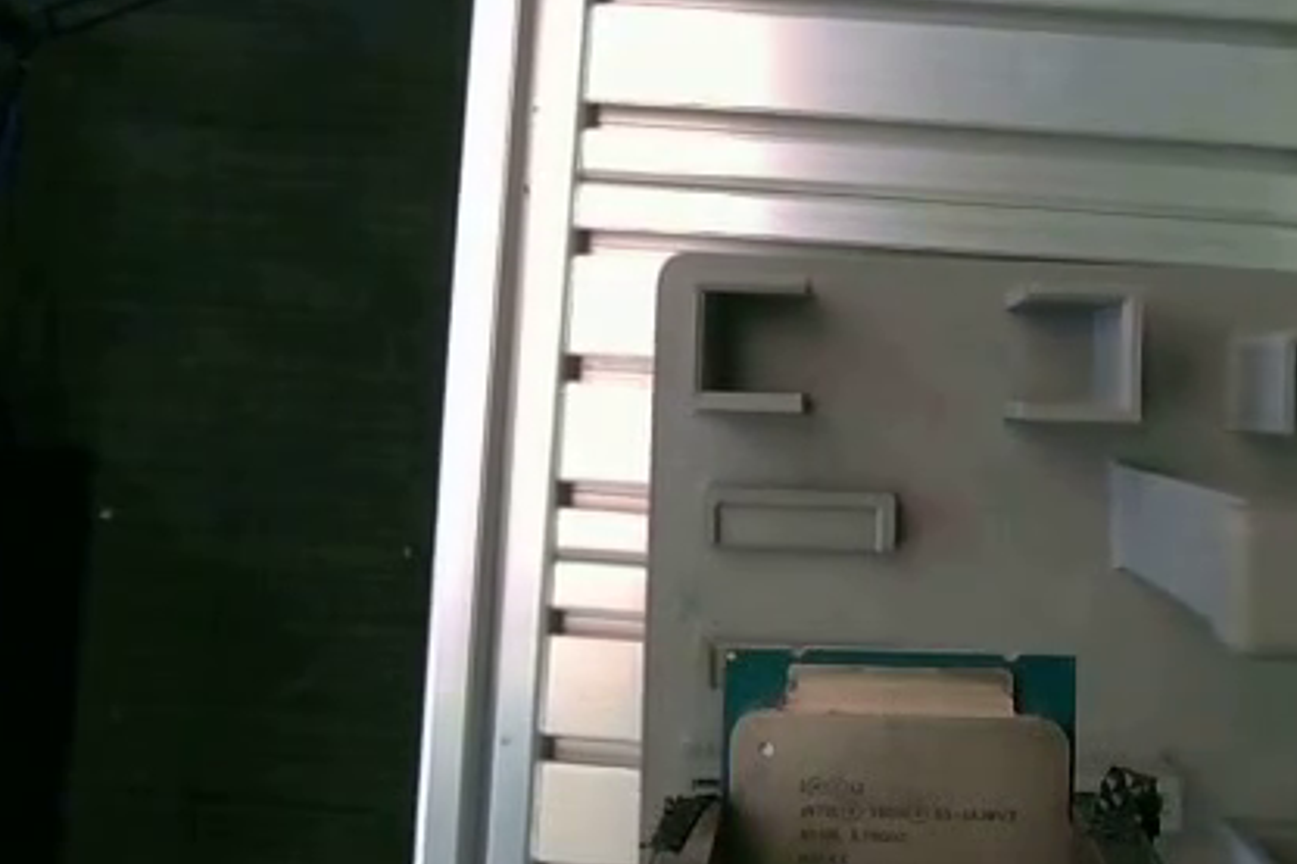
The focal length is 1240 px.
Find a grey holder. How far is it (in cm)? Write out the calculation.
Pixel: (1279, 578)
Endpoints: (1224, 639), (1252, 505)
Span in pixels = √((1252 - 1224)² + (639 - 505)²) = 137 px
Physical span ≈ 2.7 cm
Depth = focal length × physical span / span in pixels = 1240 × 2.7 / 137 = 24.4 cm
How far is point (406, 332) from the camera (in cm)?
122.1
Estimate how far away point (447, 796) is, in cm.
38.5
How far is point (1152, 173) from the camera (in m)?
0.39
